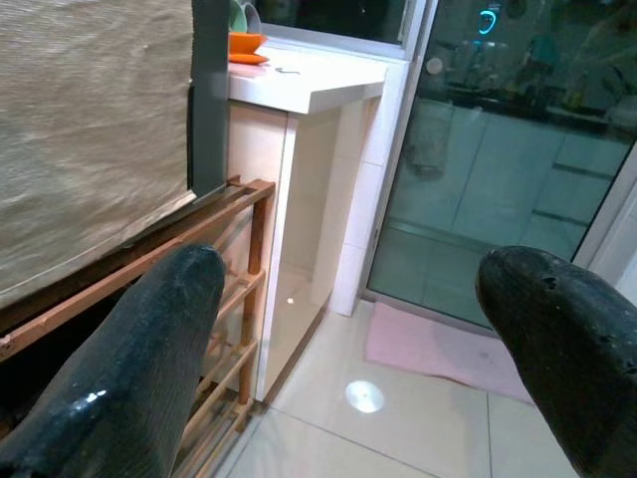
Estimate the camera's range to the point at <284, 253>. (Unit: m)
0.786
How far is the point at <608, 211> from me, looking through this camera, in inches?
45.3
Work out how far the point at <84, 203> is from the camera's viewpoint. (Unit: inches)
13.5
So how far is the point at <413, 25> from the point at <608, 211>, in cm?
76.9
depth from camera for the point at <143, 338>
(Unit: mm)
62
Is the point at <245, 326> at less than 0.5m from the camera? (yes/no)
no
